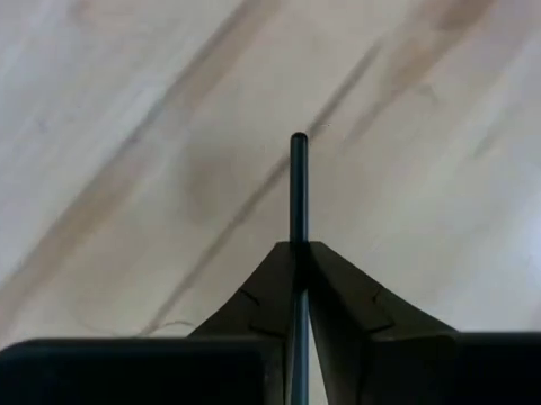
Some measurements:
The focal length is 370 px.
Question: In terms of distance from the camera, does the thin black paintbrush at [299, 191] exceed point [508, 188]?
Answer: No

